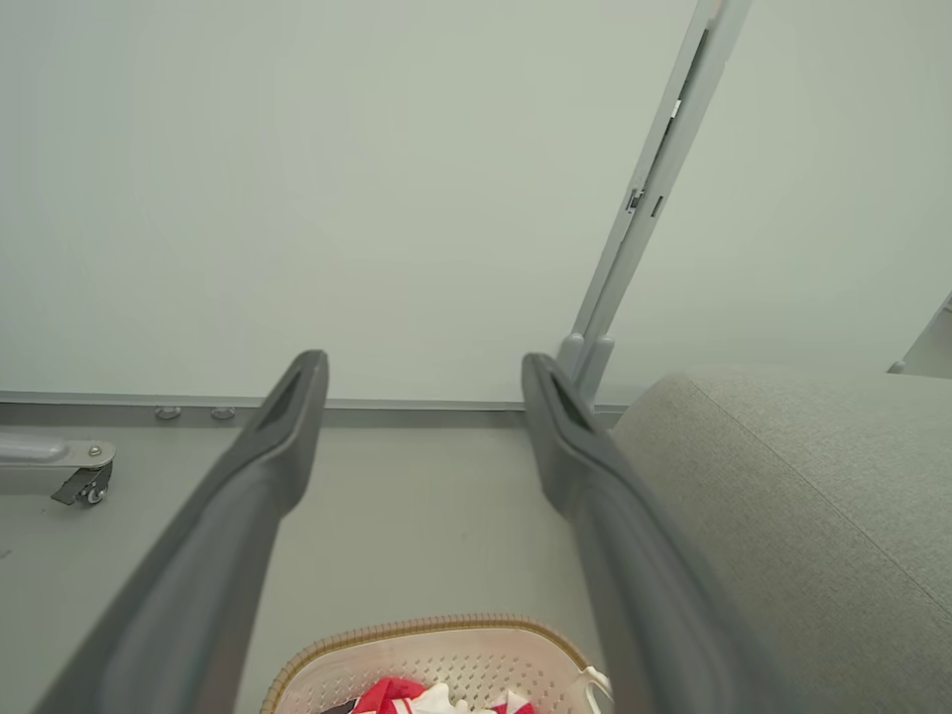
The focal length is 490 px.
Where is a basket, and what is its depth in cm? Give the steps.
Position in the image: (458, 658)
Edges: (285, 664), (590, 664)
Span in the image = 590 − 285 = 305 px
True span ≈ 26.3 cm
Distance from the camera = focal length × true span ÷ span in the image = 490 × 26.3 ÷ 305 = 42.3 cm
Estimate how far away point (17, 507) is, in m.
0.602
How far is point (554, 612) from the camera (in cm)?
62.8
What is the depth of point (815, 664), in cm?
38.8
